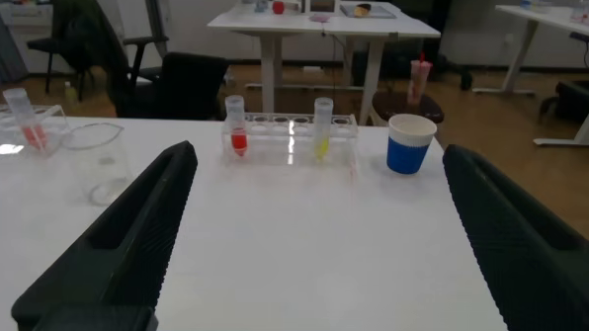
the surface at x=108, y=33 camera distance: 8.5 ft
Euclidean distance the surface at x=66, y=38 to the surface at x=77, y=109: 2.1 ft
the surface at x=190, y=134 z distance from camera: 2.2 ft
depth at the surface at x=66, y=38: 8.5 ft
